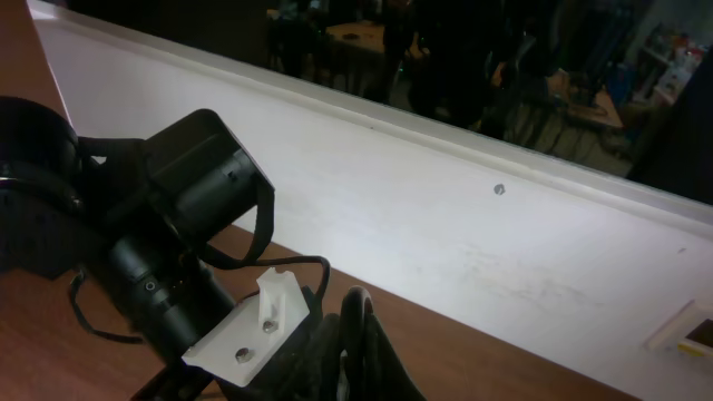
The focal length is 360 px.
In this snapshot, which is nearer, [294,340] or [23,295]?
[294,340]

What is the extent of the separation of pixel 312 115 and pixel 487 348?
1.931 feet

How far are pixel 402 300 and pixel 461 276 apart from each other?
15.3cm

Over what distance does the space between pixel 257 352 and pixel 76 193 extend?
0.12m

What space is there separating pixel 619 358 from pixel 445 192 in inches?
18.35

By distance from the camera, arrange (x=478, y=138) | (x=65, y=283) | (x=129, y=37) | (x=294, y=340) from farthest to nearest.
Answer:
(x=129, y=37)
(x=65, y=283)
(x=478, y=138)
(x=294, y=340)

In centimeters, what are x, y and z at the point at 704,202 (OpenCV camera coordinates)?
(59.0, 0.4, 60.3)

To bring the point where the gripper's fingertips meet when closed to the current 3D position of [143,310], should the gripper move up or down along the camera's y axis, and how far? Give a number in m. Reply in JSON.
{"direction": "down", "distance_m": 0.030}

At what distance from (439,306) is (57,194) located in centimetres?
74.2

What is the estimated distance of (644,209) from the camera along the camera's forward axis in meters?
0.54

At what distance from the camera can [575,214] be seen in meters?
0.58

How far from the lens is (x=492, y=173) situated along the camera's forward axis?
597 mm

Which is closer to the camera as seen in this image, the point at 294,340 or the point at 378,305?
the point at 294,340

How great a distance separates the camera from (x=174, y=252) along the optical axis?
229 millimetres

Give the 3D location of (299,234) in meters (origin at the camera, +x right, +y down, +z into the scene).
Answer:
(-0.126, 0.081, 0.842)

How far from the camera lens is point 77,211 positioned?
0.582 ft

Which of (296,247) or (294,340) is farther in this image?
(296,247)

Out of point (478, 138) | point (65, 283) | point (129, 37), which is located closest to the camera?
point (478, 138)

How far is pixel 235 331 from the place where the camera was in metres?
0.20

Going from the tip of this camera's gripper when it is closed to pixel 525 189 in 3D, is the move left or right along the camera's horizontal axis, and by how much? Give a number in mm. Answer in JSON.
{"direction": "right", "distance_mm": 282}

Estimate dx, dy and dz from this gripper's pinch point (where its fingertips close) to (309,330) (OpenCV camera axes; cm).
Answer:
(-2.3, 3.4, 9.7)

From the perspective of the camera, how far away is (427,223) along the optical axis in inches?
27.33

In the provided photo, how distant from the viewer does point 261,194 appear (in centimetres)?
22.5

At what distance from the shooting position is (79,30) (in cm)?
78.4

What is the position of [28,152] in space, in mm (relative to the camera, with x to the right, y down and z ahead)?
(-154, -23, 170)

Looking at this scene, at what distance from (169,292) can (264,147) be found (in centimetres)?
56.5

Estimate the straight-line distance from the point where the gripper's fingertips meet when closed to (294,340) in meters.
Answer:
0.10
